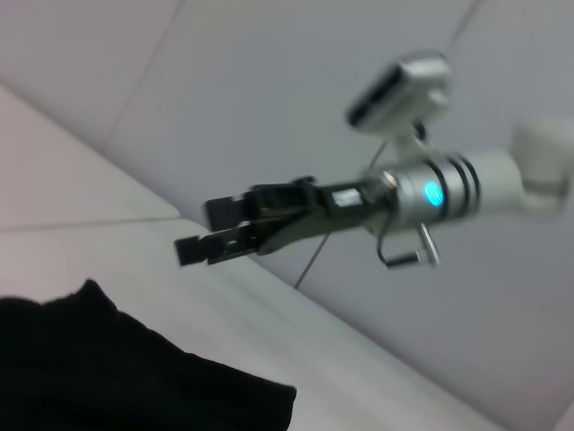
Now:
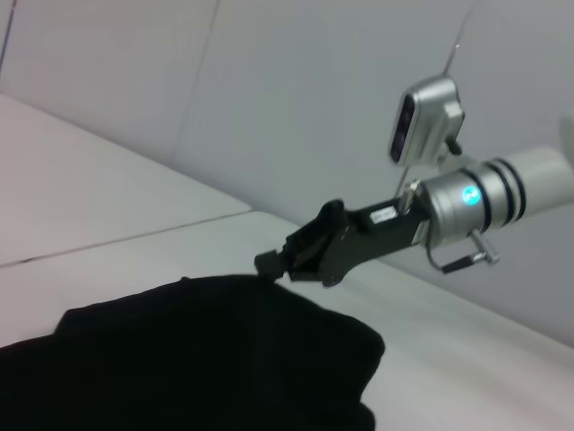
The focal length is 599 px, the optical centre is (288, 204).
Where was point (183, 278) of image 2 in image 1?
[90, 283]
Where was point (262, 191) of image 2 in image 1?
[195, 199]
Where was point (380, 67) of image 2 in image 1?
[339, 97]
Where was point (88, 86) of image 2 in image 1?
[27, 51]
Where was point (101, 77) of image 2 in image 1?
[43, 44]
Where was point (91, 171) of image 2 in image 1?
[11, 143]
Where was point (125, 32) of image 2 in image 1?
[80, 3]
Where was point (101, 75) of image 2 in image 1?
[44, 42]
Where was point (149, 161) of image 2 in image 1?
[79, 144]
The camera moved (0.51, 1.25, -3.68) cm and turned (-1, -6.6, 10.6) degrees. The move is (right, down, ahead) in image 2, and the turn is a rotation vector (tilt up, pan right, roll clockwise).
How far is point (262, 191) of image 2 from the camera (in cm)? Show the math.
In image 1: (195, 199)
Lens distortion: small
Corrected for the turn = (195, 199) rotated by (1, 6.6, -10.6) degrees = (264, 199)
Disparity in y = 199 - 191 = 8 px, too small to triangulate
Depth ~ 91.2 cm
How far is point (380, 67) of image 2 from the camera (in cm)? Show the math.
In image 1: (339, 97)
Lens distortion: small
Corrected for the turn = (339, 97) rotated by (1, 6.6, -10.6) degrees = (387, 70)
Disparity in x = 387 - 380 = 7 px, too small to triangulate
Depth ~ 82.1 cm
